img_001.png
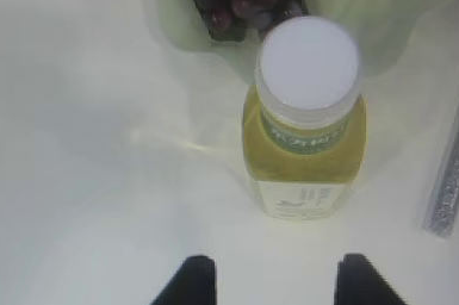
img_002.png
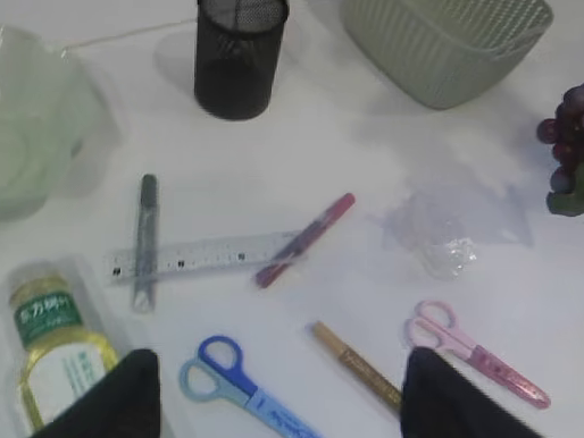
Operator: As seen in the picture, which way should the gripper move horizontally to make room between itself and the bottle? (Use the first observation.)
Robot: Left
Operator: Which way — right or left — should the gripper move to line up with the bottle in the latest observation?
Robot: Left
